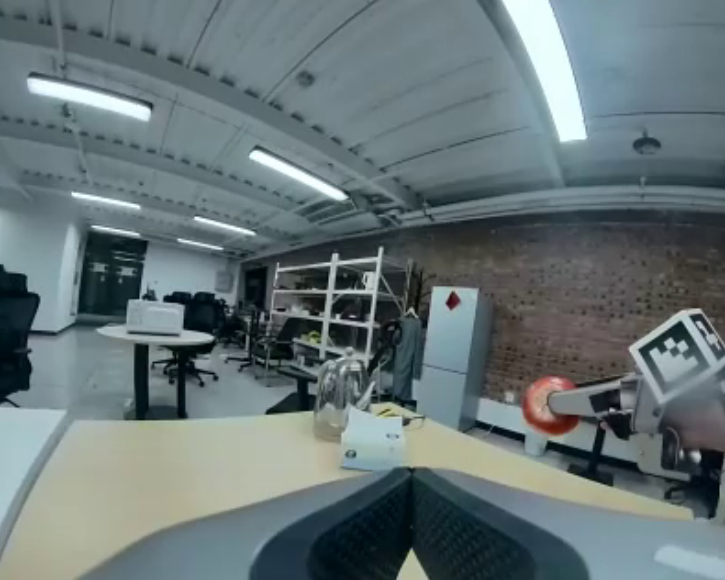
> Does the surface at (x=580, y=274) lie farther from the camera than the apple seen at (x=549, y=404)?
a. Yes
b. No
a
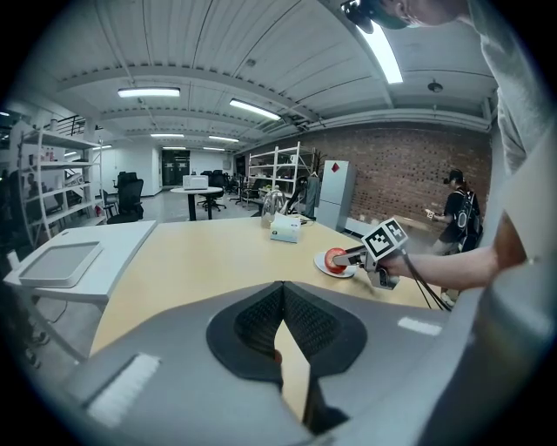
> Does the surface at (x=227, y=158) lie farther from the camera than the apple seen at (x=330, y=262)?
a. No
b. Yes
b
